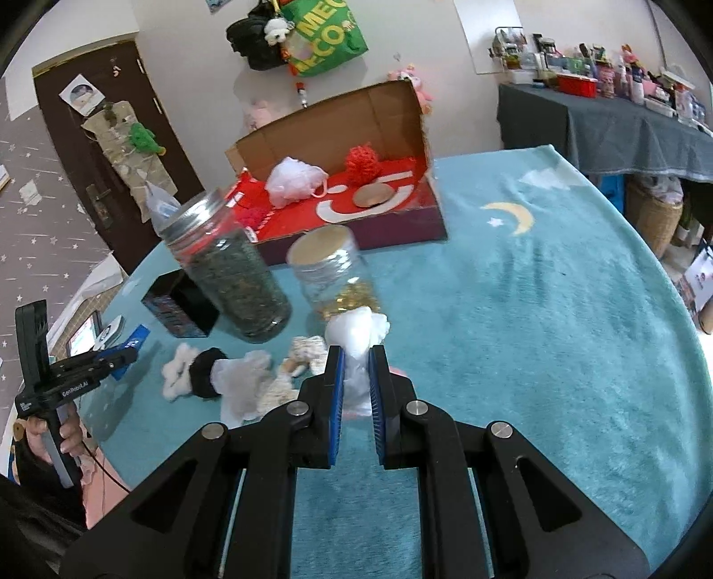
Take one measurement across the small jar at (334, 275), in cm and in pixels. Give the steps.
Physical size ≈ 4.1 cm
Edges: (302, 290), (365, 262)
Size in pixels = sqrt((365 - 302)^2 + (290 - 262)^2) = 69 px
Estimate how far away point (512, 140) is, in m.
0.916
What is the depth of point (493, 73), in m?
0.840
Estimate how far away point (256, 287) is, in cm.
20.5
